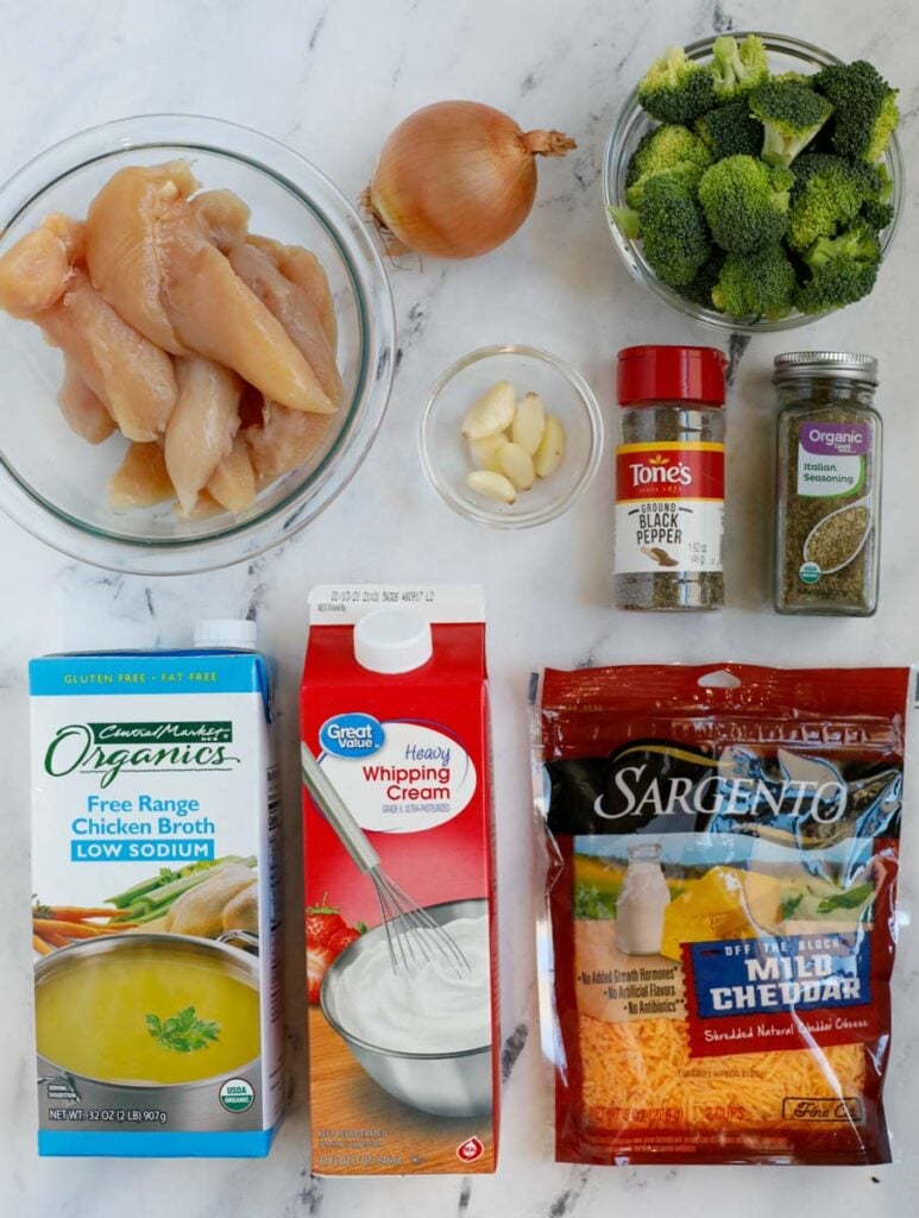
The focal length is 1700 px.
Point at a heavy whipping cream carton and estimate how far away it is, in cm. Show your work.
Position in the image: (398, 881)
Edges: (394, 590), (408, 1169)
Size in the image = sqrt((408 - 394)^2 + (1169 - 590)^2) = 579 px
Actual size ≈ 21.8 cm
Depth = focal length * actual size / size in the image = 1700 * 21.8 / 579 = 64.0 cm
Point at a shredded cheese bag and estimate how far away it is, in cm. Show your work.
Position in the image: (721, 909)
Edges: (717, 1161), (721, 667)
Size in the image = sqrt((721 - 717)^2 + (1161 - 667)^2) = 494 px
Actual size ≈ 19.7 cm
Depth = focal length * actual size / size in the image = 1700 * 19.7 / 494 = 67.8 cm
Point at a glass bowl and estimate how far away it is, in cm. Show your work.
Position in the image: (644, 123)
Edges: (642, 284), (822, 50)
Size in the image = sqrt((822 - 642)^2 + (284 - 50)^2) = 295 px
Actual size ≈ 11.8 cm
Depth = focal length * actual size / size in the image = 1700 * 11.8 / 295 = 68.0 cm
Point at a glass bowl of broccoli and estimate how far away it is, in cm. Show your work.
Position in the image: (756, 182)
Edges: (610, 220), (898, 143)
Size in the image = sqrt((898 - 610)^2 + (220 - 143)^2) = 298 px
Actual size ≈ 11.3 cm
Depth = focal length * actual size / size in the image = 1700 * 11.3 / 298 = 64.5 cm
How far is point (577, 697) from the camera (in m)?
0.688
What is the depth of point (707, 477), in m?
0.665
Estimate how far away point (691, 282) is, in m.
0.661
